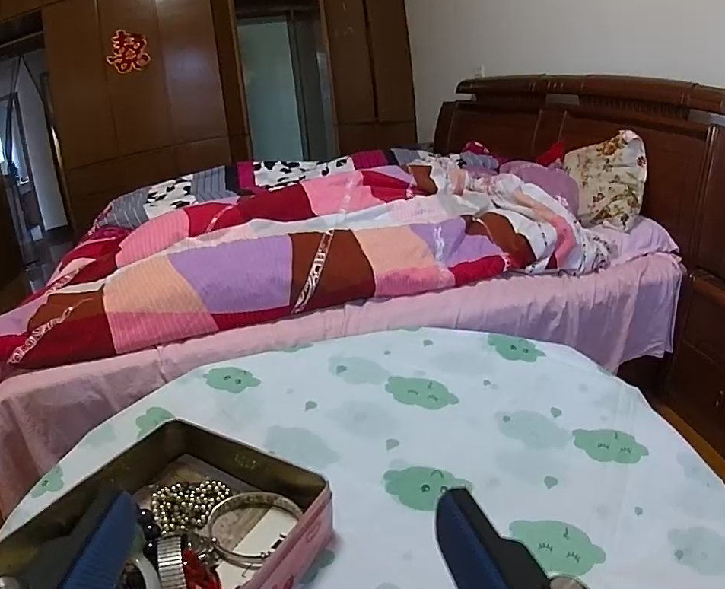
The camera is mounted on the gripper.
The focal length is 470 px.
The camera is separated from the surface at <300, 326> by 3 ft.
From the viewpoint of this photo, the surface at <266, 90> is 12 ft away.
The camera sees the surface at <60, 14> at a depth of 8 ft.
